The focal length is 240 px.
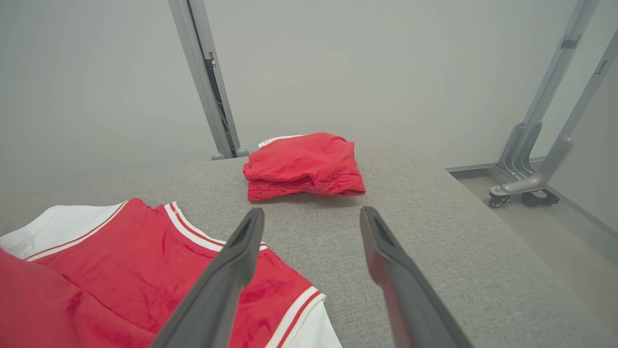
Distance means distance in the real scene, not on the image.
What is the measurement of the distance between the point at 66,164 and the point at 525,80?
4.751 feet

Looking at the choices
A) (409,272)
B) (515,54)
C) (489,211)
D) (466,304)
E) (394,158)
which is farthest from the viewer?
(515,54)

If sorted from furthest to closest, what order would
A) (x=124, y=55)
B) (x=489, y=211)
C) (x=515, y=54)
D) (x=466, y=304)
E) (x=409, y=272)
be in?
(x=515, y=54) > (x=124, y=55) > (x=489, y=211) > (x=466, y=304) > (x=409, y=272)

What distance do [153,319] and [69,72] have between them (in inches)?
27.49

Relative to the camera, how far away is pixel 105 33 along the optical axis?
0.52 metres

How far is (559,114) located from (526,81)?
209 millimetres

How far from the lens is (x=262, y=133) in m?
0.73

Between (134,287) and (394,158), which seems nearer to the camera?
(134,287)

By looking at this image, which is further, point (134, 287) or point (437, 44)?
point (437, 44)

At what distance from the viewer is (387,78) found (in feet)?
2.24

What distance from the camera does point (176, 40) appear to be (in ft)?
1.81

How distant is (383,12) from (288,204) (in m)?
0.58

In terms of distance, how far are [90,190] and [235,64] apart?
1.428 feet

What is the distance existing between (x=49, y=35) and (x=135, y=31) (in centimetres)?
19.4

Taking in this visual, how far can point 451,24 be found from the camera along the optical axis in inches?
24.39

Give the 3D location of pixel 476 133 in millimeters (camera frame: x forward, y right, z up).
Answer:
(840, 604, 215)

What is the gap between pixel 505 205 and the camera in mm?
847

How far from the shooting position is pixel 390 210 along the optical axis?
302mm

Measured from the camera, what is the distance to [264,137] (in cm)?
74.4

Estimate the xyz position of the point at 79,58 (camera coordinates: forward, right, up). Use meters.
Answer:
(0.537, -0.543, 0.320)

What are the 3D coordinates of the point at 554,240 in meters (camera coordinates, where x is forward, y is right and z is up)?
(0.708, 0.769, -0.146)

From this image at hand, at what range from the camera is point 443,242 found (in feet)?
0.85

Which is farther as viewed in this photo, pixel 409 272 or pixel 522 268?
pixel 522 268
